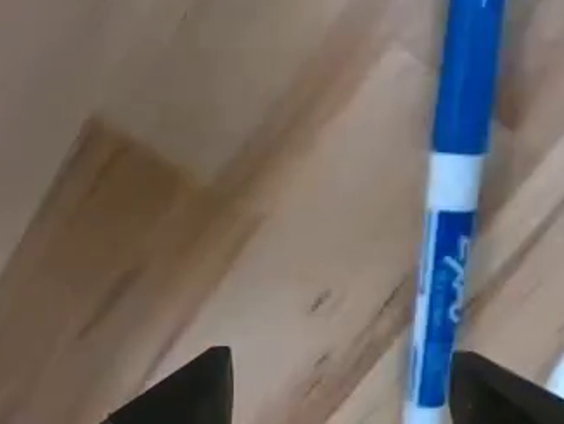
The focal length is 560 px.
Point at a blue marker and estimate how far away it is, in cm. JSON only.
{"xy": [473, 37], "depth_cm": 11.5}
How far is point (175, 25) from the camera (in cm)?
12.0
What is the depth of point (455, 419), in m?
0.104
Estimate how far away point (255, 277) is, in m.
0.139
